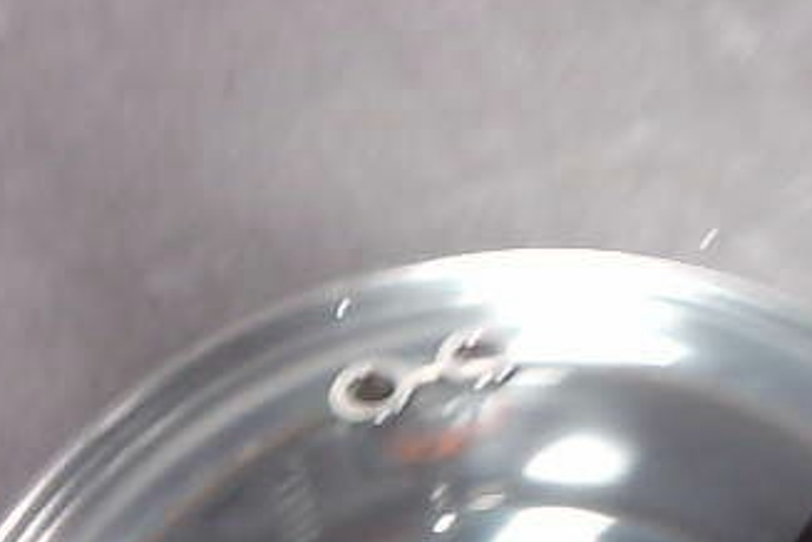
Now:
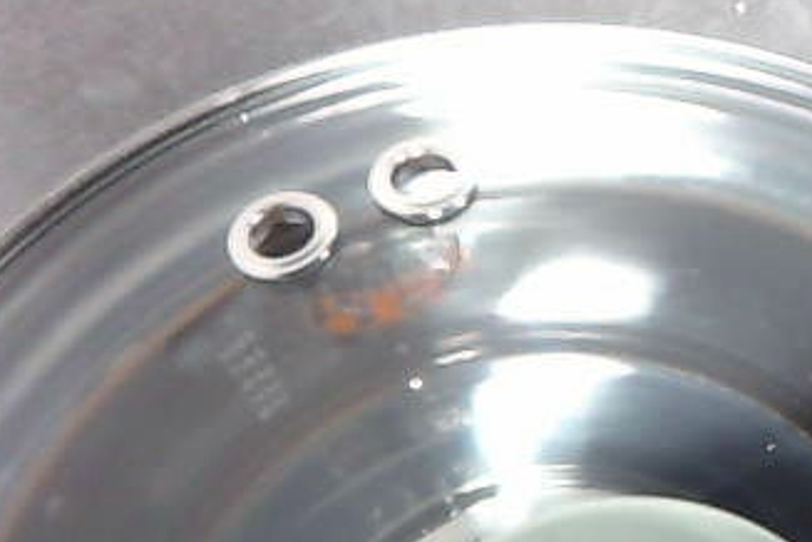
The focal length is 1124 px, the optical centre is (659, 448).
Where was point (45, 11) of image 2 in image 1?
[123, 215]
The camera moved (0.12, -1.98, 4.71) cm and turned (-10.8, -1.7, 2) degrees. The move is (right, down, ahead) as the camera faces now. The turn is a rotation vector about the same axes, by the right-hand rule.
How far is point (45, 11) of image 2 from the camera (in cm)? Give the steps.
Same point in image 1: (123, 215)
Lens distortion: small
Corrected for the turn = (123, 215) rotated by (10.8, 1.7, -2) degrees = (122, 7)
Parallax in x = 122 - 45 = 77 px
Pixels from centre = 122 - 659 = -537 px
Depth = (focal length · move right - pixels from centre · move ahead) / parallax = (1124 · 0.12 - (-537) · 4.71) / 77 = (134.88 - (-2529.27)) / 77 = 2664.15 / 77 = 34.6 cm
